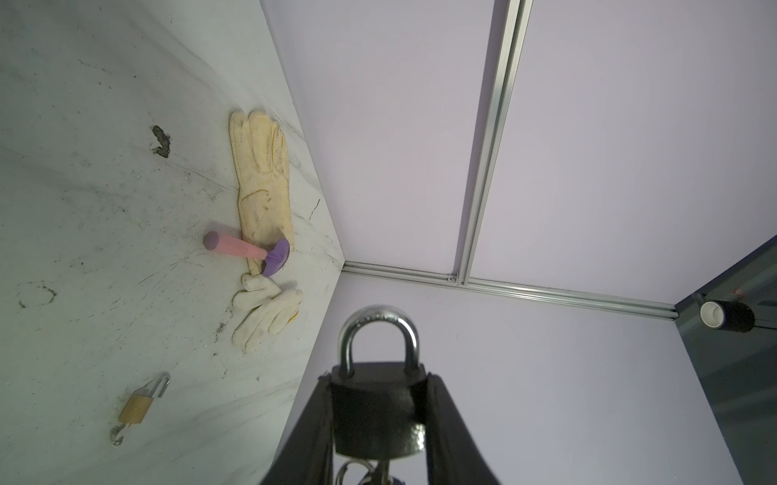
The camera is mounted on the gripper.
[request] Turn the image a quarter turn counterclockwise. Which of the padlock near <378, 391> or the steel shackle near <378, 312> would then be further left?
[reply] the steel shackle
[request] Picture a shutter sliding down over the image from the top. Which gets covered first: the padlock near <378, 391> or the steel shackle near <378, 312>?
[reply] the steel shackle
